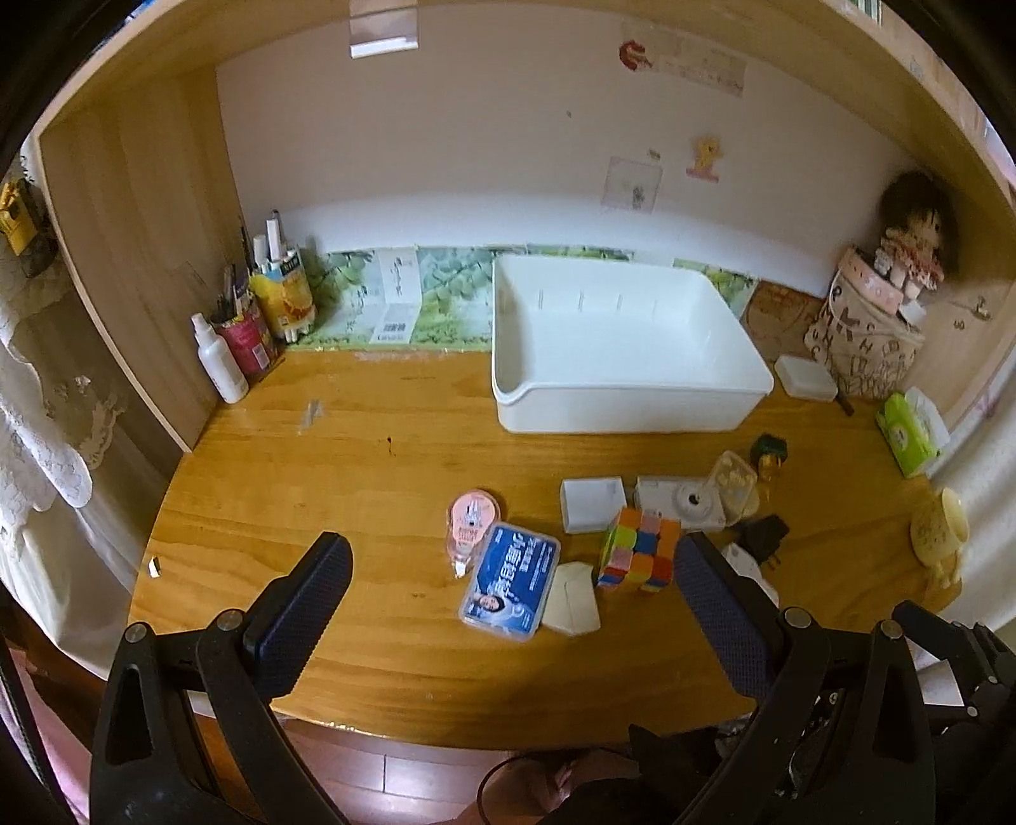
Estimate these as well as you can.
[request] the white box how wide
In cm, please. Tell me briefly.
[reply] Close to 6.0 cm.
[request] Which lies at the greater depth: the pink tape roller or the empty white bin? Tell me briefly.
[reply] Farther: the empty white bin
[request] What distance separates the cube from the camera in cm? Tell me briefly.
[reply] The camera is 28.0 cm from the cube.
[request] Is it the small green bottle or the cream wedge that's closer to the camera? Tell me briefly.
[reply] The cream wedge is nearer the lens.
